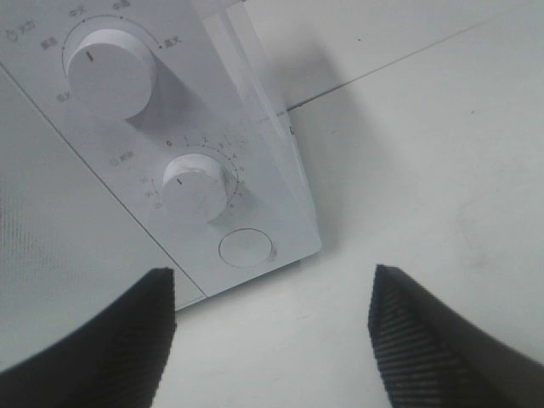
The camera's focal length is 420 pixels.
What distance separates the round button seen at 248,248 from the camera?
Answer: 0.283 m
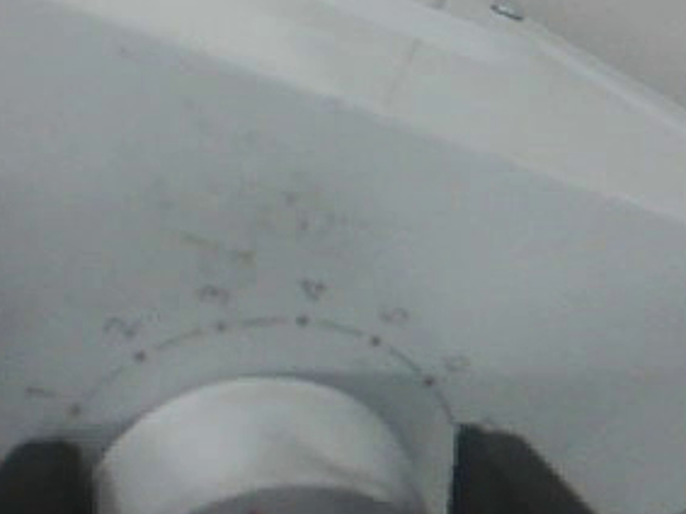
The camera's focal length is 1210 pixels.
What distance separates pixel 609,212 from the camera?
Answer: 0.128 m
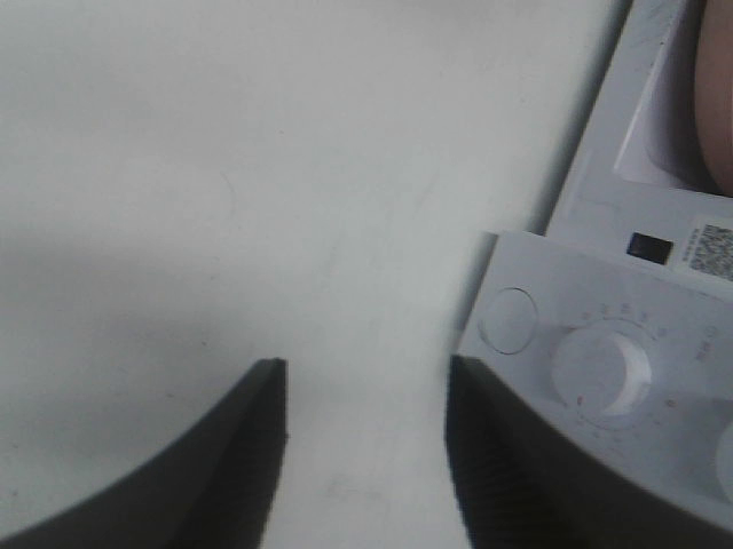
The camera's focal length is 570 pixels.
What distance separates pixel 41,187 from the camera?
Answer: 0.223 m
